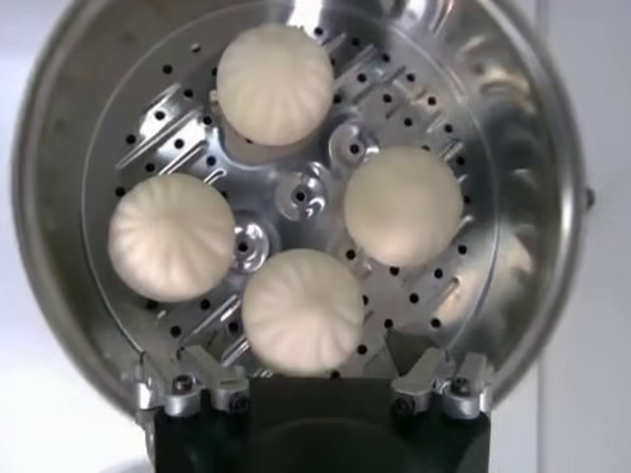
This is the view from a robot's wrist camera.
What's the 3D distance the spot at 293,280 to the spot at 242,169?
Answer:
9.0 cm
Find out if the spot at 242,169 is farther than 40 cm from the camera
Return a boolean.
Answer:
false
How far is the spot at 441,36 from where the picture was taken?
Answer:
28.1 cm
